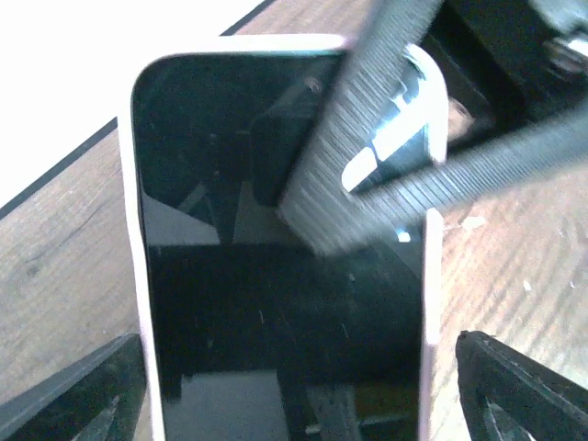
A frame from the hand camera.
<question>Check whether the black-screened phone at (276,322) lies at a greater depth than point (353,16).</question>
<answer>nope</answer>
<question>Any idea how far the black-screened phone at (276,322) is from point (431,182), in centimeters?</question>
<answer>approx. 4.9 cm</answer>
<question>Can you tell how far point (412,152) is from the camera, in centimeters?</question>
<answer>approx. 7.9 cm</answer>
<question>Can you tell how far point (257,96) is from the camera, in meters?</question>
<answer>approx. 0.079 m</answer>
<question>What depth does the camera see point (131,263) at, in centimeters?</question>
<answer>approx. 36.7 cm</answer>
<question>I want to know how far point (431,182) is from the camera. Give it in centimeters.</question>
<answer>approx. 7.7 cm</answer>
